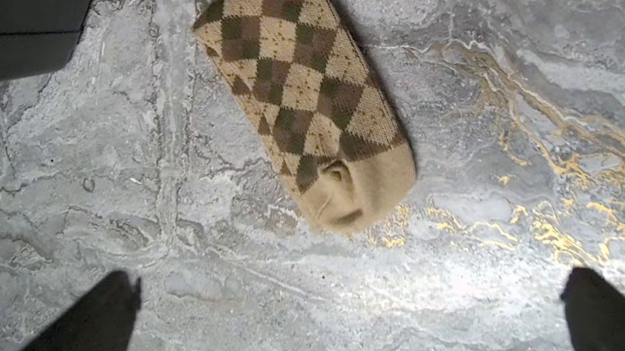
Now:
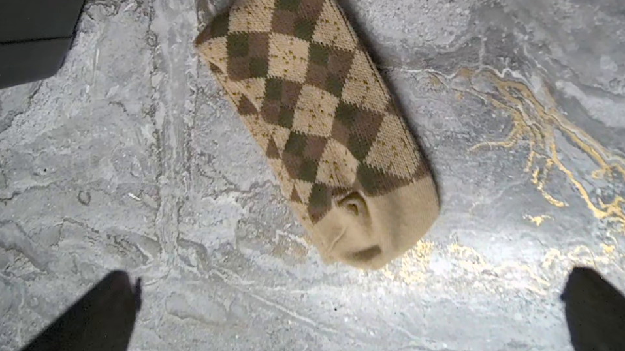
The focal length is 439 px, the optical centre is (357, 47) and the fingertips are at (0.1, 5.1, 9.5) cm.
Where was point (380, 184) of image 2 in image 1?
[360, 150]
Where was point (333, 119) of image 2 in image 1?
[318, 94]
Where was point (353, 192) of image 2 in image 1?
[337, 160]
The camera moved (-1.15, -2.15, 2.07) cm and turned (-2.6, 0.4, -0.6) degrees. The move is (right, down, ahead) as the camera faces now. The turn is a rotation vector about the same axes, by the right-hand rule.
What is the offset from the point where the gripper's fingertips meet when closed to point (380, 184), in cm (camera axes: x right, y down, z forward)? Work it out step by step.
Same point in image 1: (360, 150)
Lens distortion: small
Without the rotation = (360, 150) rotated by (2.6, -0.4, 0.6) degrees = (356, 129)
Disparity in y = 129 − 184 = -55 px
Pixels from centre = 129 − 47 = 82 px
Depth = (focal length × move down − pixels from centre × move ahead) ÷ disparity = (439 × (-2.15) − 82 × 2.07) ÷ (-55) = (-943.85 − 169.74) ÷ (-55) = -1113.59 ÷ (-55) = 20.2 cm
Right of the camera ≈ 1.1 cm
Down from the camera ≈ 5.9 cm
Offset = (right, down, depth) − fingertips = (1.1, 5.9, 20.2) − (0.1, 5.1, 9.5) = (1.0, 0.8, 10.7) cm
Would the fingertips close on that exact spot? no
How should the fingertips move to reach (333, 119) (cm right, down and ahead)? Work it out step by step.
Same point in image 1: (318, 94)
Lens distortion: small
Without the rotation = (318, 94) rotated by (2.6, -0.4, 0.6) degrees = (315, 74)
Disparity in y = 74 − 119 = -45 px
Pixels from centre = 74 − 47 = 27 px
Depth = (focal length × move down − pixels from centre × move ahead) ÷ disparity = (439 × (-2.15) − 27 × 2.07) ÷ (-45) = (-943.85 − 55.89) ÷ (-45) = -999.74 ÷ (-45) = 22.2 cm
Right of the camera ≈ -1.2 cm
Down from the camera ≈ 3.4 cm
Offset = (right, down, depth) − fingertips = (-1.2, 3.4, 22.2) − (0.1, 5.1, 9.5) = (-1.3, -1.7, 12.7) cm
Would the fingertips close on that exact spot? no
